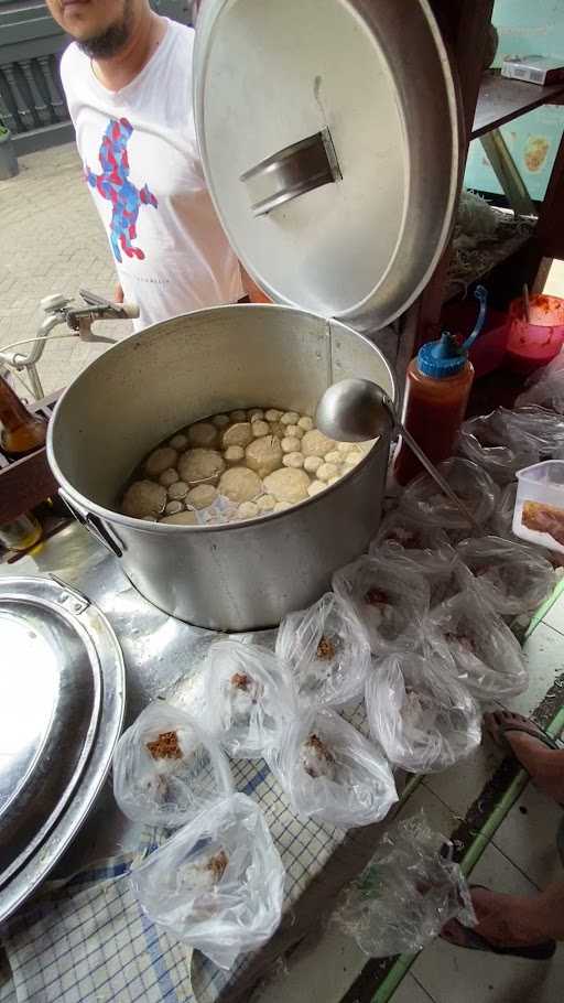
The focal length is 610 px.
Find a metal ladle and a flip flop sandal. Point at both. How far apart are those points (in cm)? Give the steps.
Metal ladle: pixel (372, 421), depth ≈ 57.1 cm
Flip flop sandal: pixel (499, 949), depth ≈ 74.5 cm
Difference in the image plane ≈ 64.4 cm
Depth difference = 74.5 − 57.1 = 17.4 cm
Distance = √(difference in the image plane² + depth difference²) = √(64.4² + 17.4²) = 66.7 cm
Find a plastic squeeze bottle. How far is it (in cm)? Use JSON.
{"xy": [437, 398], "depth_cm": 72.0}
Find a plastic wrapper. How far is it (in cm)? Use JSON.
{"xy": [217, 882], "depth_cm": 55.2}
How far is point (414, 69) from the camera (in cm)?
49.6
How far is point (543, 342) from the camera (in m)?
0.965
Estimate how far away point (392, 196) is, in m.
0.587
